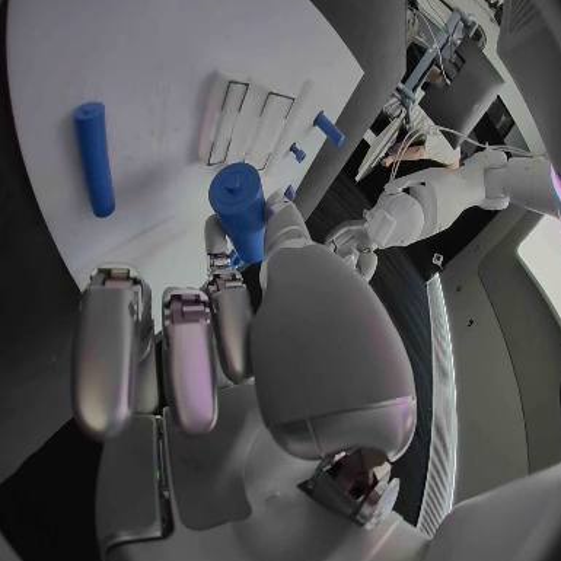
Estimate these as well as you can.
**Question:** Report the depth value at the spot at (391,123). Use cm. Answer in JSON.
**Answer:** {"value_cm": 116.9}

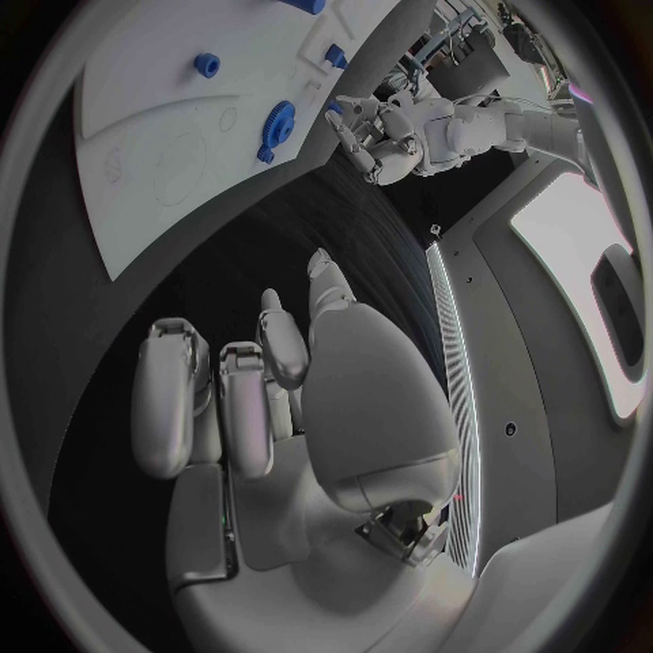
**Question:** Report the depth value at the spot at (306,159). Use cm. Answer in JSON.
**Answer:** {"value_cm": 45.6}

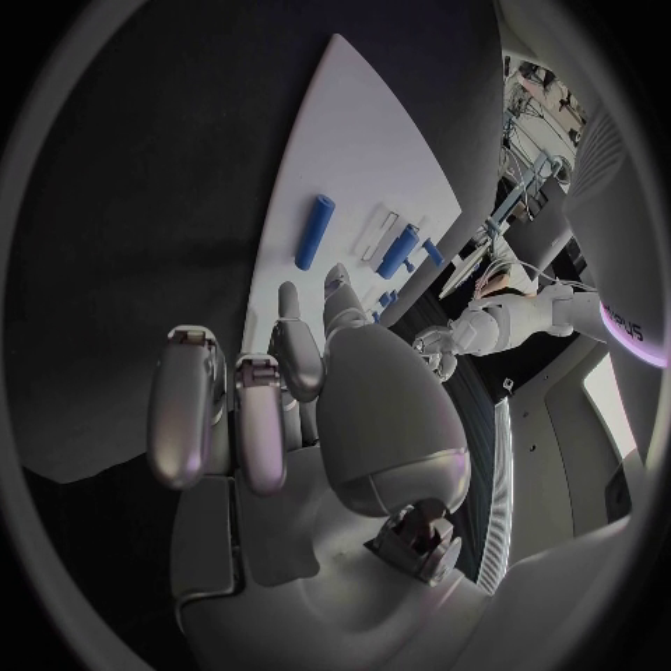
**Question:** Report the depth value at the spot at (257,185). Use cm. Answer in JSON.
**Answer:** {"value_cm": 9.6}

